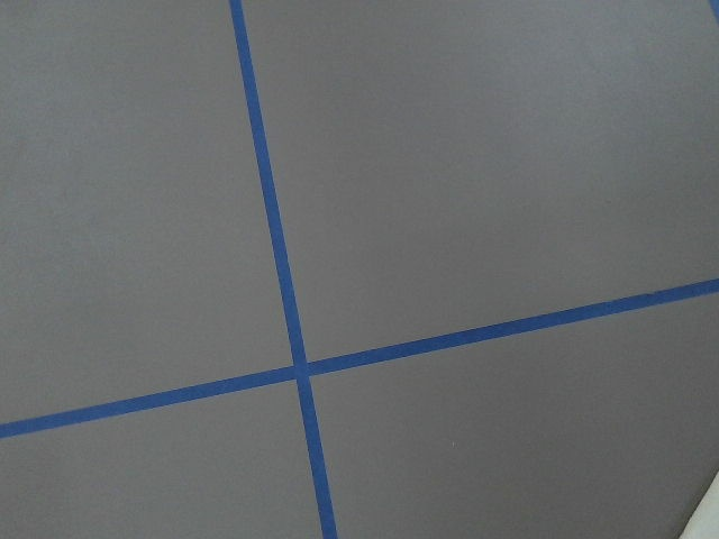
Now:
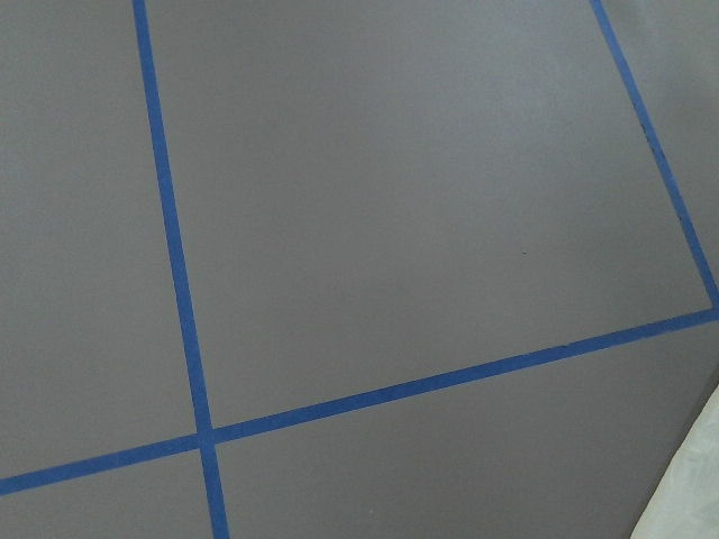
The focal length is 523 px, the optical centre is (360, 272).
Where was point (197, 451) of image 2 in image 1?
[293, 382]
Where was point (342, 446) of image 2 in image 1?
[428, 382]
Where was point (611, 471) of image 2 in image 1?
[695, 415]
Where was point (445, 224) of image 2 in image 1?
[530, 171]
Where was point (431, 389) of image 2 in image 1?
[515, 331]
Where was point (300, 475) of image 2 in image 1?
[389, 408]
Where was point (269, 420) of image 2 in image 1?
[359, 356]
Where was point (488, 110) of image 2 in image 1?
[574, 57]
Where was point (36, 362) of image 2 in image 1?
[146, 297]
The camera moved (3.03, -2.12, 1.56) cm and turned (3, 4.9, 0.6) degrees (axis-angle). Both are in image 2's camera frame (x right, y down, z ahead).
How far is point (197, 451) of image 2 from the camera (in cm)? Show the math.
In image 1: (293, 382)
Lens distortion: small
With the camera's turn undone = (293, 382) rotated by (-3, -4.9, -0.6) degrees = (247, 414)
Disparity in x = 247 - 197 = 50 px
Pixels from centre = 247 - 360 = -113 px
Depth = (focal length * move right - pixels from centre * move ahead) / disparity = (523 * 3.03 - (-113) * 1.56) / 50 = (1584.69 - (-176.28)) / 50 = 1760.97 / 50 = 35.2 cm
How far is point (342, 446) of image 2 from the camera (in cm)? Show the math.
In image 1: (428, 382)
Lens distortion: small
With the camera's turn undone = (428, 382) rotated by (-3, -4.9, -0.6) degrees = (385, 410)
Disparity in x = 385 - 342 = 43 px
Pixels from centre = 385 - 360 = 25 px
Depth = (focal length * move right - pixels from centre * move ahead) / disparity = (523 * 3.03 - 25 * 1.56) / 43 = (1584.69 - 39) / 43 = 1545.69 / 43 = 35.9 cm
